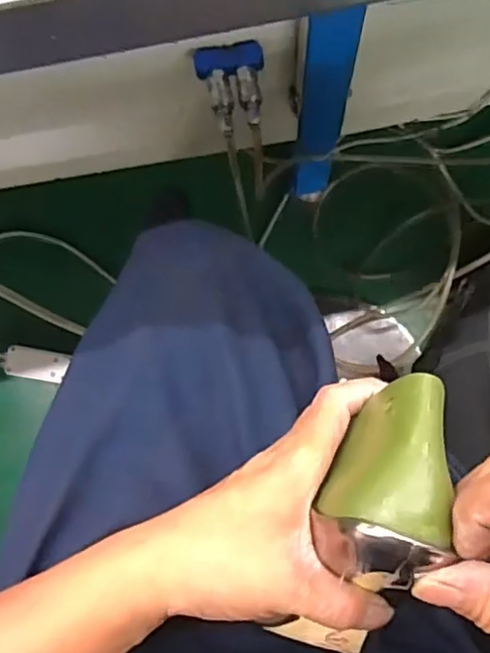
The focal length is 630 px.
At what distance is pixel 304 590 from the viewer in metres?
0.277

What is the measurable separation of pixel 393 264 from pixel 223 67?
0.419m

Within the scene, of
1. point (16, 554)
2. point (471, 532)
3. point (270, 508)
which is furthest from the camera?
point (16, 554)

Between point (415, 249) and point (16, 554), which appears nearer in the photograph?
point (16, 554)

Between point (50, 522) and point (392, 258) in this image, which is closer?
point (50, 522)

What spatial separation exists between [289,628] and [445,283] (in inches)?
23.62

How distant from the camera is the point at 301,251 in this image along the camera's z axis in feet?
3.303

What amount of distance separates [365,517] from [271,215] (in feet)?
2.549

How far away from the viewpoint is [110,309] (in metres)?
0.493

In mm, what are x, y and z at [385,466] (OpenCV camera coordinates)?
(59, 59, 260)

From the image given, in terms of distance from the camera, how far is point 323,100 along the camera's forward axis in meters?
0.700

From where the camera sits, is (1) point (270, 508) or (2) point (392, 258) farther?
(2) point (392, 258)

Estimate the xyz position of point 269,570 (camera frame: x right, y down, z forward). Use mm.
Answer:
(11, 110, 278)

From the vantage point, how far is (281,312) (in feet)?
1.666

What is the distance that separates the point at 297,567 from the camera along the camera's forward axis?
281 mm

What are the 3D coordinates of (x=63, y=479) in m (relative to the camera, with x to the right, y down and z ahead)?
(-0.120, 0.102, 0.418)

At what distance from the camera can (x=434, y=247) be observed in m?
0.881

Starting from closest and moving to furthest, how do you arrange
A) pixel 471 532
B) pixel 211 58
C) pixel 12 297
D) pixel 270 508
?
pixel 471 532
pixel 270 508
pixel 12 297
pixel 211 58

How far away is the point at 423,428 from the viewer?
0.264 m

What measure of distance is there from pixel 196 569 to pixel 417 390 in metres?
0.128

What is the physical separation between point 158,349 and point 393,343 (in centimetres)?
59.7

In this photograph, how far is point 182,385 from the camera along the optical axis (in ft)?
1.506

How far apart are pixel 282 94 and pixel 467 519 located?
1.926 ft
